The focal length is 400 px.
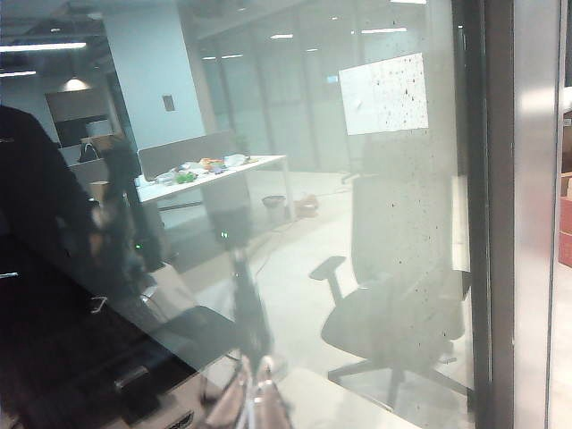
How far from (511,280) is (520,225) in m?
0.097

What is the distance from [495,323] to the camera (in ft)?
2.502

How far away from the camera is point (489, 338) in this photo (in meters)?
0.780

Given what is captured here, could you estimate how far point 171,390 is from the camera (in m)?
1.045

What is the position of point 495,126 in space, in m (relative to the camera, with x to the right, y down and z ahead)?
(0.316, -0.139, 0.638)

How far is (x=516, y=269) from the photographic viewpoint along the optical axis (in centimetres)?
70.4

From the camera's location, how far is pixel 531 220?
73.0 cm

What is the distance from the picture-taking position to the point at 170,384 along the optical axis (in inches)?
41.60

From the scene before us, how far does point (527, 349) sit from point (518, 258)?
23.4 centimetres

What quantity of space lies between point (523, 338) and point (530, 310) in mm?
55

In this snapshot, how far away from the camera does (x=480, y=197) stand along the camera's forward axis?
691 millimetres

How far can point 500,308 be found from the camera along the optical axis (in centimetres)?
74.6

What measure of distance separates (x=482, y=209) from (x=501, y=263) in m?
0.104

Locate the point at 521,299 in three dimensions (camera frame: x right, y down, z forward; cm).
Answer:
(41.8, 15.5, 74.9)

